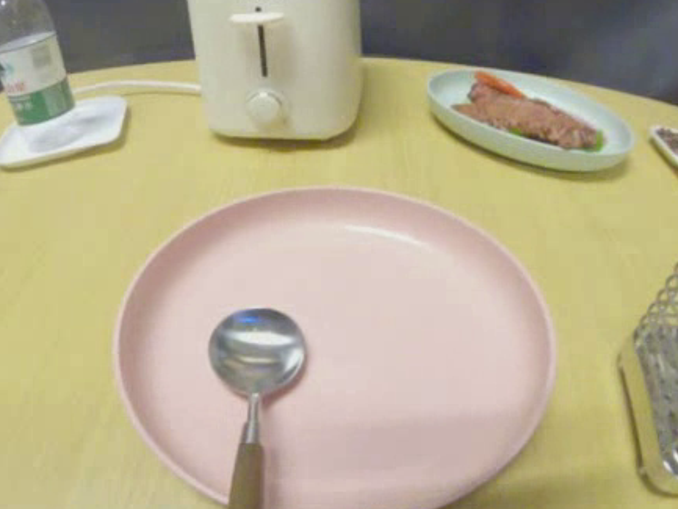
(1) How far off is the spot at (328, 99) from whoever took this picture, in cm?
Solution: 40.0 cm
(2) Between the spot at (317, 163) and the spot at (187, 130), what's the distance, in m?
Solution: 0.148 m
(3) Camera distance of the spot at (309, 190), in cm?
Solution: 31.6 cm
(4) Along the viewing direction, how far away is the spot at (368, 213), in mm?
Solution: 316 mm
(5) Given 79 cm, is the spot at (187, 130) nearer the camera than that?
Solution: yes
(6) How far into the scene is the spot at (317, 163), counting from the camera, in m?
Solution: 0.411 m
